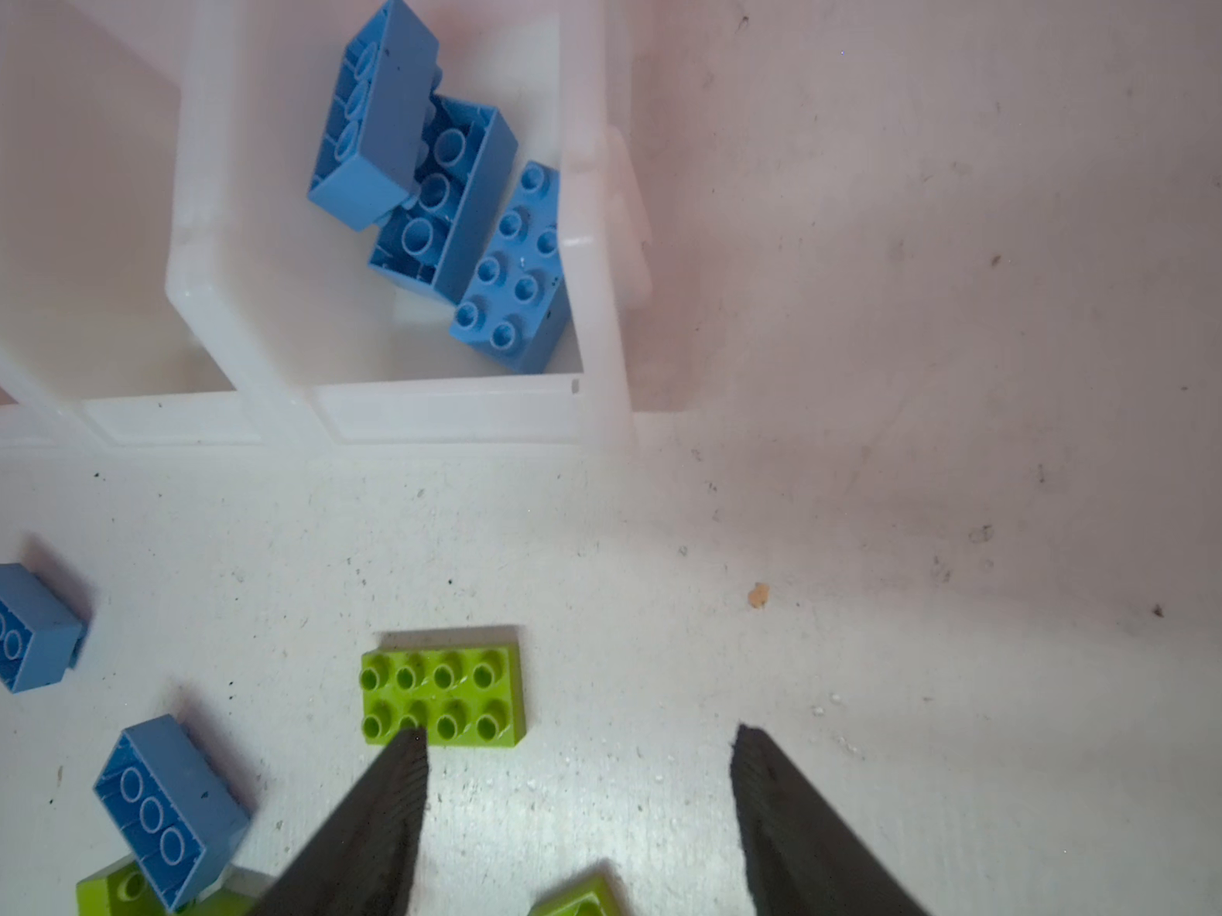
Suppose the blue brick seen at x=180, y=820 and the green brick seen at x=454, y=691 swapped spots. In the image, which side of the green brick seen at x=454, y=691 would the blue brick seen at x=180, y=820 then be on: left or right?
right
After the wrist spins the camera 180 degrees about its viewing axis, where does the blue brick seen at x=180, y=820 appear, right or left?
right
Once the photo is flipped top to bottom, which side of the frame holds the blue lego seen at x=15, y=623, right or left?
left
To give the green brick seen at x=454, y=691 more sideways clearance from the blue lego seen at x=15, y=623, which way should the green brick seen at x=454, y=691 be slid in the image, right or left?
right
